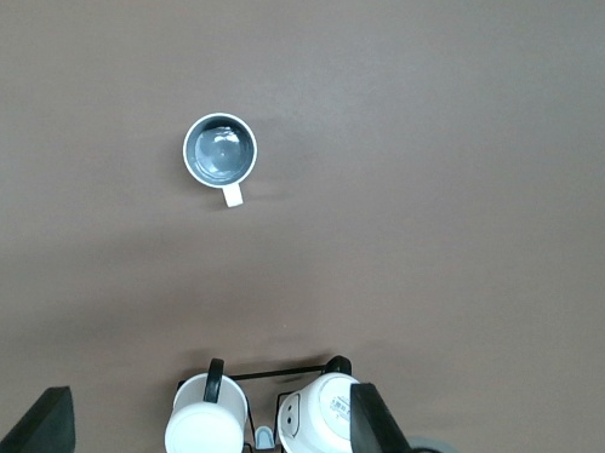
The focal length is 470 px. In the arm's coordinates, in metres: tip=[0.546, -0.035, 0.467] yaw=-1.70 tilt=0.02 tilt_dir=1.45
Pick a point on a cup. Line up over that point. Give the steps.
Cup: at (206, 426)
Going straight down, the gripper lands at: (238, 226)
Offset right in the image ≈ -0.033 m
Offset up in the image ≈ -0.199 m
Image right, in the arm's axes = (cos(yaw), sin(yaw)) = (cos(-1.70), sin(-1.70)) = (-0.129, -0.992)
Image up, in the arm's axes = (-sin(yaw), cos(yaw)) = (0.992, -0.129)
Move = offset right * image right + offset up * image up = -0.033 * (-0.129, -0.992) + (-0.199) * (0.992, -0.129) = (-0.193, 0.058) m
Target = tip + move = (0.546, -0.035) + (-0.193, 0.058) = (0.353, 0.023) m
Length of the move = sqrt((-0.193)^2 + 0.058^2) = 0.202 m
Already lined up (within 0.02 m)? 0.202 >= 0.02, so no
